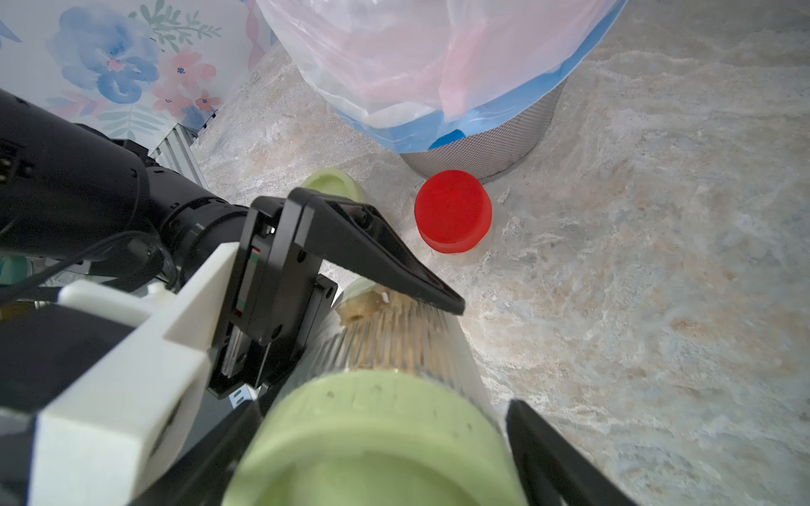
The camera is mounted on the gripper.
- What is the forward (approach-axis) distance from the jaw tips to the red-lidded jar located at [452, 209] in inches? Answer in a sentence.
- The along-axis distance from the fingertips to the red-lidded jar located at [452, 209] works out to 7 in.
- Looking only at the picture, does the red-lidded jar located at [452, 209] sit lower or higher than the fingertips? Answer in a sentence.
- In the picture, the red-lidded jar located at [452, 209] appears higher than the fingertips.
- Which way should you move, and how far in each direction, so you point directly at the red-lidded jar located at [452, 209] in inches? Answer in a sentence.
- Getting the TCP in line with the red-lidded jar located at [452, 209] takes 2 in right and 0 in up.
